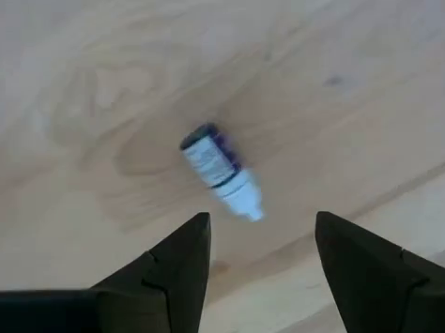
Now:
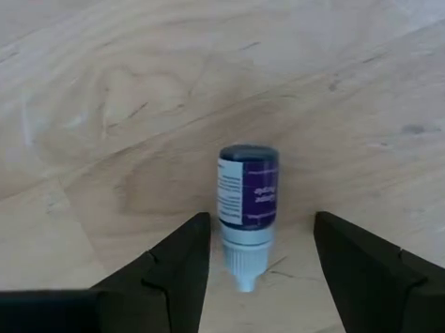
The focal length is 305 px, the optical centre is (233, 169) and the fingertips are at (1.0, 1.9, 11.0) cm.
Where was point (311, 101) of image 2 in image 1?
[253, 70]
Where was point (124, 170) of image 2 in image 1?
[118, 143]
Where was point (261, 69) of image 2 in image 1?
[211, 50]
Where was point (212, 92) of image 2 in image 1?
[176, 73]
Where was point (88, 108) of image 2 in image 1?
[83, 100]
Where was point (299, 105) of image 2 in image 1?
[244, 74]
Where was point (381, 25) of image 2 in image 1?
[295, 5]
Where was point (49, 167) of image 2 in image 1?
[57, 149]
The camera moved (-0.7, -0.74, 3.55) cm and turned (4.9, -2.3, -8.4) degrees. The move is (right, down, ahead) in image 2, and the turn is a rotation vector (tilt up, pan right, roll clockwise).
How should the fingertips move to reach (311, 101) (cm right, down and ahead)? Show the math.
In image 1: (253, 70)
Lens distortion: small
With the camera's turn undone = (253, 70) rotated by (-4.9, 2.3, 8.4) degrees = (277, 102)
Disparity in x = 277 − 311 = -34 px
Pixels from centre = 277 − 233 = 44 px
Depth = (focal length × move right − pixels from centre × move ahead) ÷ disparity = (305 × (-0.7) − 44 × 3.55) ÷ (-34) = (-213.5 − 156.2) ÷ (-34) = -369.7 ÷ (-34) = 10.9 cm
Right of the camera = (x − centre x) × depth ÷ focal length = (311 − 233) × 10.9 ÷ 305 = 2.8 cm
Down from the camera = (y − centre y) × depth ÷ focal length = (101 − 169) × 10.9 ÷ 305 = -2.4 cm
From the fingertips = (right, down, depth) − fingertips = (2.8, -2.4, 10.9) − (1.0, 1.9, 11.0) = (1.8, -4.3, -0.1) cm
Would closing now pinch that exact spot? no
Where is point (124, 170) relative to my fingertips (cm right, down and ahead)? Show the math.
In image 1: (118, 143)
Lens distortion: small
With the camera's turn undone = (118, 143) rotated by (-4.9, 2.3, 8.4) degrees = (135, 154)
Disparity in y = 154 − 170 = -16 px
Pixels from centre = 154 − 169 = -15 px
Depth = (focal length × move down − pixels from centre × move ahead) ÷ disparity = (305 × (-0.74) − (-15) × 3.55) ÷ (-16) = (-225.7 − (-53.25)) ÷ (-16) = -172.45 ÷ (-16) = 10.8 cm
Right of the camera = (x − centre x) × depth ÷ focal length = (124 − 233) × 10.8 ÷ 305 = -3.9 cm
Down from the camera = (y − centre y) × depth ÷ focal length = (170 − 169) × 10.8 ÷ 305 = 0.0 cm
From the fingertips = (right, down, depth) − fingertips = (-3.9, 0.0, 10.8) − (1.0, 1.9, 11.0) = (-4.9, -1.9, -0.2) cm
Would closing now pinch that exact spot? no
